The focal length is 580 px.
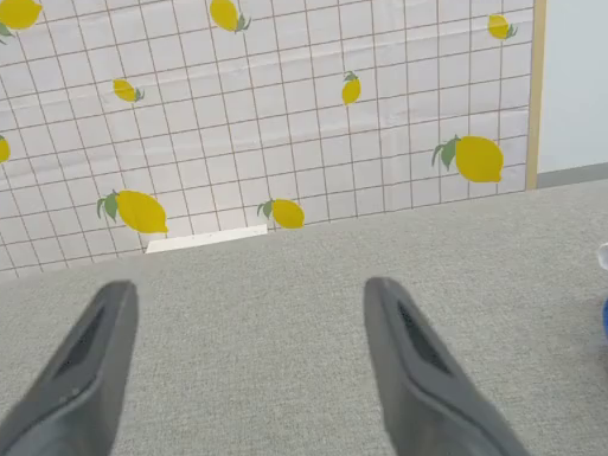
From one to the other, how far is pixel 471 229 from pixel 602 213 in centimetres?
9.5

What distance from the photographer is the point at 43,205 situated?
0.971m

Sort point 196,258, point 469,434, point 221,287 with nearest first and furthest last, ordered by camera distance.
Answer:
point 469,434 < point 221,287 < point 196,258

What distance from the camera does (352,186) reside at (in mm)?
1026

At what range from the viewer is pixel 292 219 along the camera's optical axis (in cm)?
103.2

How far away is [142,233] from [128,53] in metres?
0.312

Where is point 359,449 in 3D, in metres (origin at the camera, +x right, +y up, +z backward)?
(0.026, -0.104, -0.271)

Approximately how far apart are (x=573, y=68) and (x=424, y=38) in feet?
1.315

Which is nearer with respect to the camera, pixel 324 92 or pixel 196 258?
pixel 196 258

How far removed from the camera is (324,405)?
298 mm

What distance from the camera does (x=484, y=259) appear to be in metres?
0.414

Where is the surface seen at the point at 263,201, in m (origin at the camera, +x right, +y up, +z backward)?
(-0.073, 0.048, -1.020)

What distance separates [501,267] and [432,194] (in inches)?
25.50

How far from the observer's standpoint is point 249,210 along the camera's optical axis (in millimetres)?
1023

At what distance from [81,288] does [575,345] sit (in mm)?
355

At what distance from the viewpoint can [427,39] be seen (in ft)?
3.074

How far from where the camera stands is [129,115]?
3.040ft

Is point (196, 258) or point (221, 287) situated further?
point (196, 258)

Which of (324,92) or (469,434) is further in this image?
(324,92)

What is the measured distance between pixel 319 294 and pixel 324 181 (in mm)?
634

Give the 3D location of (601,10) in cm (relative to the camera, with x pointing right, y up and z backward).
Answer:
(53.7, 39.8, -113.8)

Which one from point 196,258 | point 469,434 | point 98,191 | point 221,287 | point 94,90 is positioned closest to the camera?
point 469,434

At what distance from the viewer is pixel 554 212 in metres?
0.476
